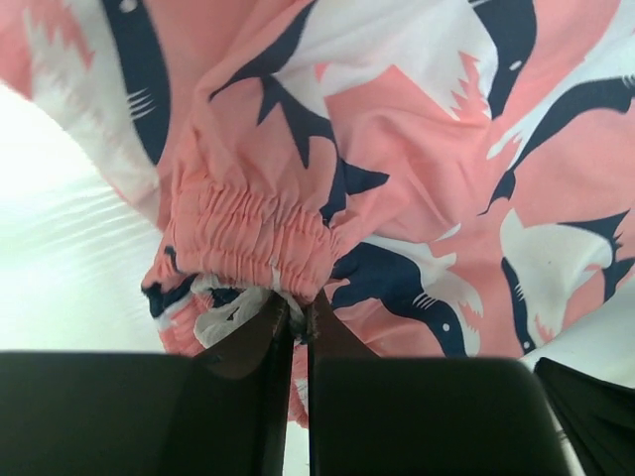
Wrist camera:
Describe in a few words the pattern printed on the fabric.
navy and white sharks or whales
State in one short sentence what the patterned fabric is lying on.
The patterned fabric is lying on a white surface.
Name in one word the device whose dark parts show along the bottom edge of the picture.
gripper
So how far away from us is the spot at column 84, row 194 in this picture?
15.7 cm
Is the shorts at column 417, row 149 farther from the camera than the spot at column 217, row 61, or is it the other way around?
the shorts at column 417, row 149
